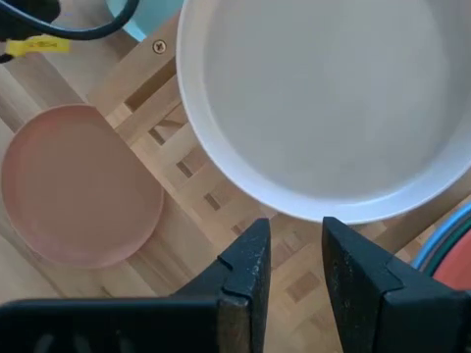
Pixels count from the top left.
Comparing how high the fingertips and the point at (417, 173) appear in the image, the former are lower.
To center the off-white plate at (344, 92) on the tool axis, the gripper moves 3.8 cm right and 3.6 cm up.
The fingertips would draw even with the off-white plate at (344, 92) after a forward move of 10.7 cm.
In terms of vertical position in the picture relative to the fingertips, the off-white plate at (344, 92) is further up.
